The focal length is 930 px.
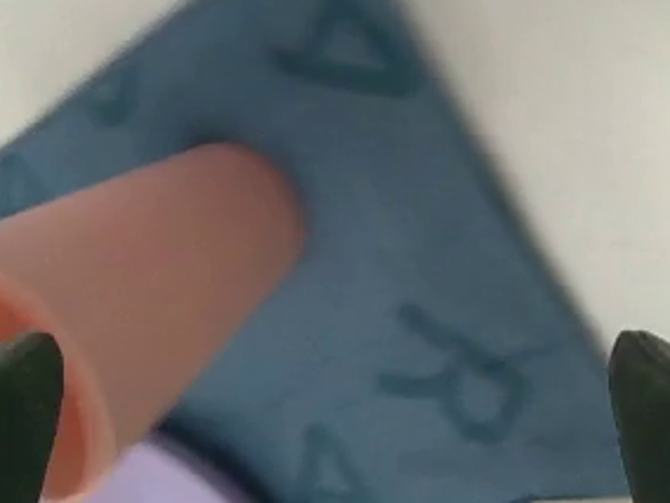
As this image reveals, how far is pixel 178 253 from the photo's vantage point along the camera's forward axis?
0.953 ft

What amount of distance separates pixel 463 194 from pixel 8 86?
0.215 meters

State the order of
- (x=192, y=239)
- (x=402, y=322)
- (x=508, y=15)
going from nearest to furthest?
(x=508, y=15) → (x=192, y=239) → (x=402, y=322)

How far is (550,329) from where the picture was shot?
1.030 feet

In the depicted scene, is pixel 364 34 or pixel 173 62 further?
pixel 173 62

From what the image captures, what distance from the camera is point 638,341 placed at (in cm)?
13.9

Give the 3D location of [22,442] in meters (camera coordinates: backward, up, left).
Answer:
(-0.133, -0.027, 0.044)

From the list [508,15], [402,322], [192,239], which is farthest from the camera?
[402,322]

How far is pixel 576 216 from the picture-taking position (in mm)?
295

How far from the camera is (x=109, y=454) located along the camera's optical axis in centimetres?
26.0

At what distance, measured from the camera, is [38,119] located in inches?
15.85

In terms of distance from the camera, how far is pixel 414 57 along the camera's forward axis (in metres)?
0.297

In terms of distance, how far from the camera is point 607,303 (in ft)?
0.991

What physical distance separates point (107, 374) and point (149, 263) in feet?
0.131

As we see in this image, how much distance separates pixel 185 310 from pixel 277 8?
109 millimetres

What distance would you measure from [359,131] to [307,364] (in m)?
0.109

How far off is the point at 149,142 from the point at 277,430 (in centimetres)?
13.6

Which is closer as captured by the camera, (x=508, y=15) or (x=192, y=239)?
(x=508, y=15)

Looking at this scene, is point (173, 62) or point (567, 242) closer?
point (567, 242)

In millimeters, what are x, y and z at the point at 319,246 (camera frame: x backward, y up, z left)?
(-352, 2, 6)

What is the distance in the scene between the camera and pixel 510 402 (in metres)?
0.336

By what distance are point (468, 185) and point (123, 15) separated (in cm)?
15.0

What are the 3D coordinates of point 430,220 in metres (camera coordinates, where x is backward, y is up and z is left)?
(-0.321, 0.011, -0.033)
